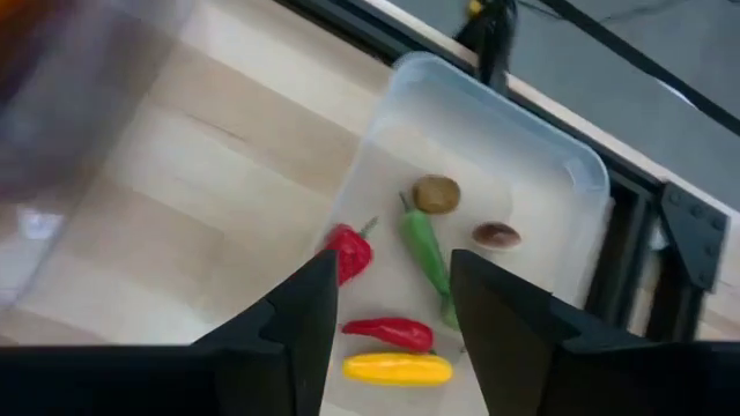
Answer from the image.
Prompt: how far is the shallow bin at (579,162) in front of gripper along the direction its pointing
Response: Roughly 10.4 cm

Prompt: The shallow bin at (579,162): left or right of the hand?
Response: Right

